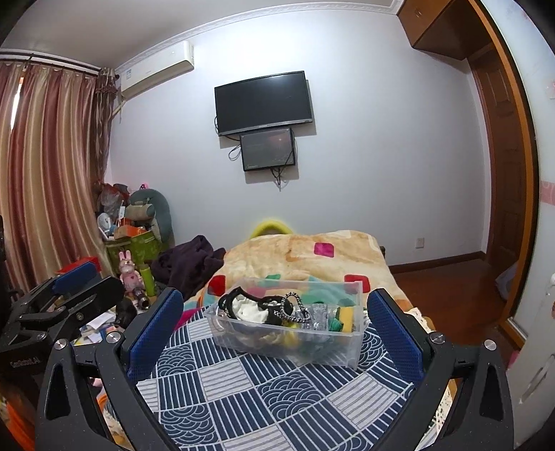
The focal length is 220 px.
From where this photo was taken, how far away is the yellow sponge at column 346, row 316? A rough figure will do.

0.3 m

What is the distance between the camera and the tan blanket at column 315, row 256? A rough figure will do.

0.8 m

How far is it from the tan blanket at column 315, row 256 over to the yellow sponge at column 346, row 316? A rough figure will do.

0.5 m

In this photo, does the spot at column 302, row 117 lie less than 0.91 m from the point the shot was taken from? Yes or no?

no

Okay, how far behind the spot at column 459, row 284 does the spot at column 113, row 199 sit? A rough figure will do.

0.4 m

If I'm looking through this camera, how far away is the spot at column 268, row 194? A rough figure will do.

1.7 m

